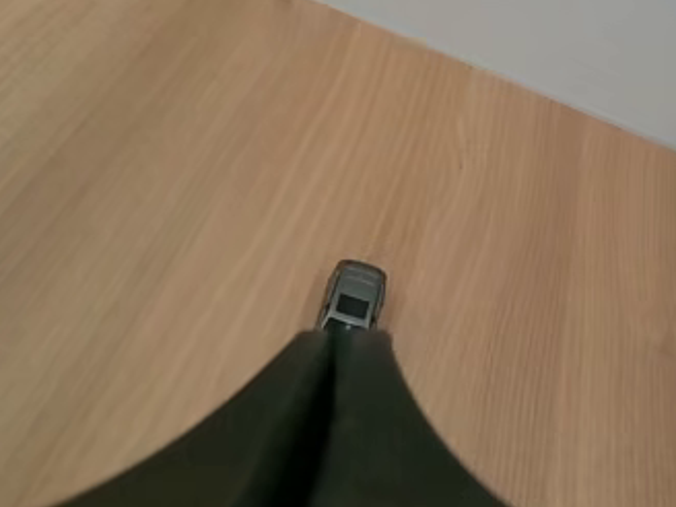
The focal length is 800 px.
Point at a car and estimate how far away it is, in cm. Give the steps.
Location: (355, 291)
Edges: (326, 291), (381, 306)
Size in pixels = sqrt((381 - 326)**2 + (306 - 291)**2) = 57 px
Real size ~ 2.5 cm
Depth = focal length * real size / size in pixels = 800 * 2.5 / 57 = 35.1 cm
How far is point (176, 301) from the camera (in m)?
0.344
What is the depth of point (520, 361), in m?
0.383
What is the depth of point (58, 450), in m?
0.290
